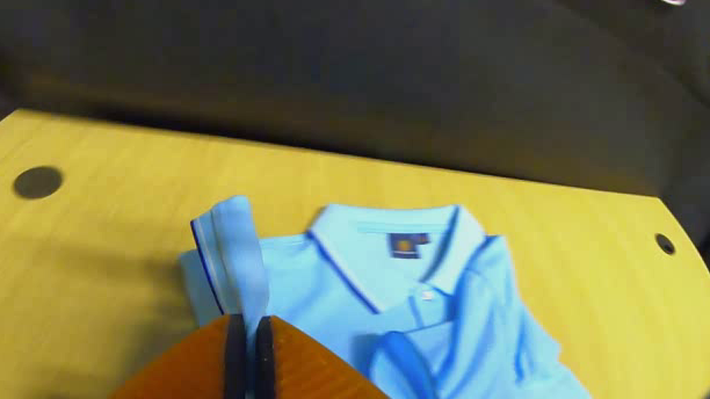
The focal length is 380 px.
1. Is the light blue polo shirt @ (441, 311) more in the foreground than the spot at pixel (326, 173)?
Yes.
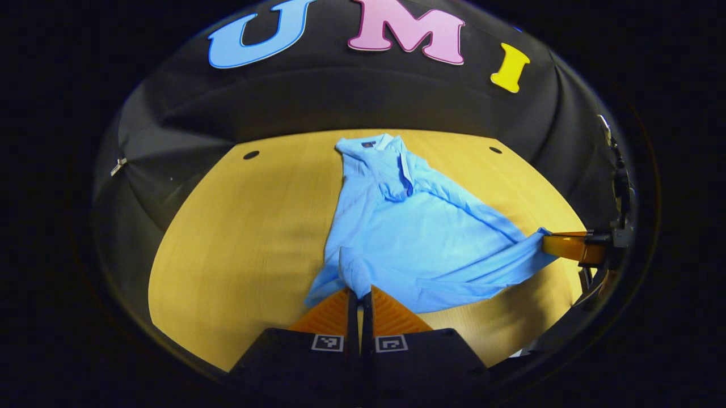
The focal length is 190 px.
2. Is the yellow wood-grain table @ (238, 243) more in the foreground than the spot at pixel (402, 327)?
No.
